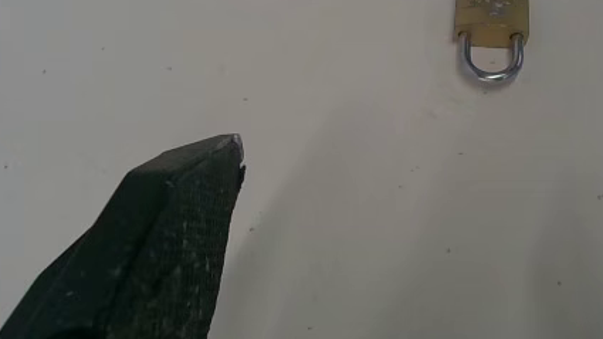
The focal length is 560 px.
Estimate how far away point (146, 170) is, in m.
0.078
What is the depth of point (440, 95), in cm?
17.1
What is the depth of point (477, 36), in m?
0.178
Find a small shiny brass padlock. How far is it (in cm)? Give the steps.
Position in the image: (493, 2)
Edges: (456, 18), (528, 18)
Span in pixels = 528 - 456 = 72 px
Actual span: about 2.3 cm
Depth = focal length * actual span / span in pixels = 560 * 2.3 / 72 = 17.9 cm
